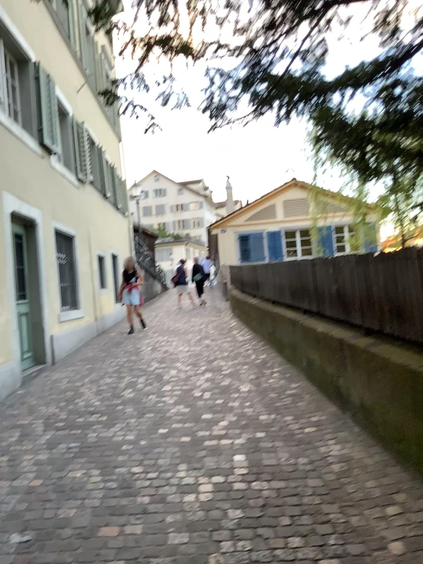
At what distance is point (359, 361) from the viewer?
3.68 metres

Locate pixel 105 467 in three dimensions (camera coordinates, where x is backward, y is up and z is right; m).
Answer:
(-3.19, -1.30, -0.71)

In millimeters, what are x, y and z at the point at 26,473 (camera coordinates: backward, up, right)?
(-3162, -1331, -1239)

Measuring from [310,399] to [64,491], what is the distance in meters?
2.47

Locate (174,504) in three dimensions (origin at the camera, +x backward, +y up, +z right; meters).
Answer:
(-2.67, -1.30, -0.21)

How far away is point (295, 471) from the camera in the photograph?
2998 millimetres

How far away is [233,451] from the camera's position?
132 inches

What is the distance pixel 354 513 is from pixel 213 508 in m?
0.76

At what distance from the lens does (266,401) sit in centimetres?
453

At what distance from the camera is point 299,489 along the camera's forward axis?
277cm

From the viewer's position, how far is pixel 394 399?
300 cm

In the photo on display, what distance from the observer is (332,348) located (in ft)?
14.2

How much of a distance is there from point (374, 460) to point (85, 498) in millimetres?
1831

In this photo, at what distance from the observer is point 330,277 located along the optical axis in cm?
446

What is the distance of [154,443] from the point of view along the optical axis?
11.8 feet
